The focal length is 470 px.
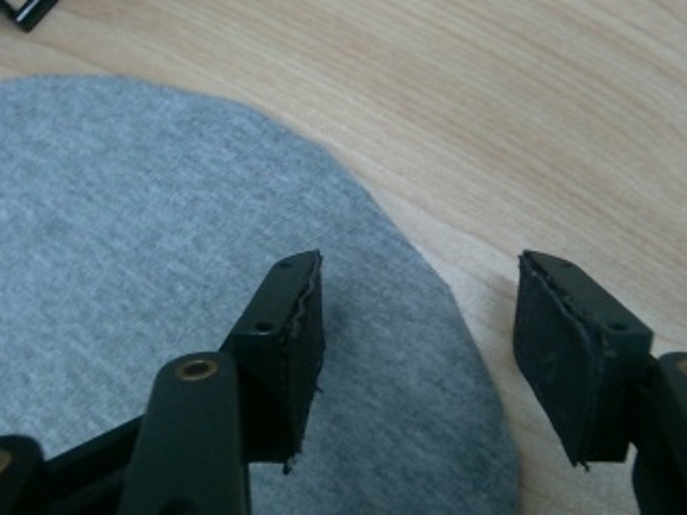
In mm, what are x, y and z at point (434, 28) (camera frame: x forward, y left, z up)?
(135, -27, 67)

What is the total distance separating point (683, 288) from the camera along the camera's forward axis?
0.353 feet

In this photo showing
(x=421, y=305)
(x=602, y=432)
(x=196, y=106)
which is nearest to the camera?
(x=602, y=432)

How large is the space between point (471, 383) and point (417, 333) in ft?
0.053

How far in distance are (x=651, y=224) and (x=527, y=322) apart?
55 mm

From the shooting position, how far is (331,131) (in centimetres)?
13.0

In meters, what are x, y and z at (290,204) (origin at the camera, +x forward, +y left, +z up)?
(0.118, 0.013, 0.013)

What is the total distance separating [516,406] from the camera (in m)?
0.105

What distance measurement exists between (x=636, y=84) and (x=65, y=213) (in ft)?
0.520

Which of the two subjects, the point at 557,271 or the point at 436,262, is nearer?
the point at 557,271

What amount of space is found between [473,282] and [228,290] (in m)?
0.060

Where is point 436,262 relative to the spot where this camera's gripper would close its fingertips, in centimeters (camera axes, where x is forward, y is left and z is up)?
(0.6, -0.6, 0.5)

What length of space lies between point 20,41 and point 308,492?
15.7 cm

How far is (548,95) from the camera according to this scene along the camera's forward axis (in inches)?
4.92

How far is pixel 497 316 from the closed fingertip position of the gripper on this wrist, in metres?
0.021

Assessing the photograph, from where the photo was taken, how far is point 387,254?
11.2cm

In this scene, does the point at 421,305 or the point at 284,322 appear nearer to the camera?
the point at 284,322

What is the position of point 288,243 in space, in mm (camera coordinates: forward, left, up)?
(117, 13, 3)

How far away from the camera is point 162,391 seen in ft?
0.202

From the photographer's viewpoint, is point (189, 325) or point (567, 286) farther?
point (189, 325)

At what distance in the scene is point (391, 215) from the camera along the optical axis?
12.2 cm

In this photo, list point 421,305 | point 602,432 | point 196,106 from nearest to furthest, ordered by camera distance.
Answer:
1. point 602,432
2. point 421,305
3. point 196,106

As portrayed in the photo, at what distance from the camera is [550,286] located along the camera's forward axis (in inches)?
3.07

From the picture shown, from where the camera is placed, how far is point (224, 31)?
0.469 feet

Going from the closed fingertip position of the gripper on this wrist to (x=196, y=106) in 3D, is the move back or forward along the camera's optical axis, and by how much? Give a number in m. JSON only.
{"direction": "forward", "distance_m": 0.018}

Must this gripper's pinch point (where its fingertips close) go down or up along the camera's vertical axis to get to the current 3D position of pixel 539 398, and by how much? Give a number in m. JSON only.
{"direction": "down", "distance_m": 0.019}

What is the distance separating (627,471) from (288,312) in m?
0.086
